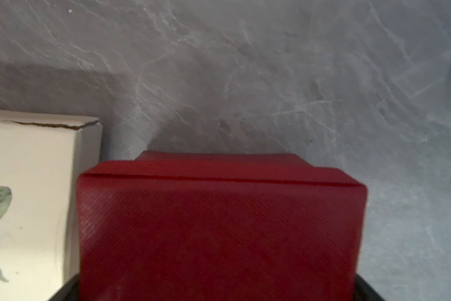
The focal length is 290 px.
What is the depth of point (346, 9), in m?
0.15
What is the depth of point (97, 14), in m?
0.15
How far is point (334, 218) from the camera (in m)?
0.08
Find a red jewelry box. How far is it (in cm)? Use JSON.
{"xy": [220, 241], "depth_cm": 8.2}
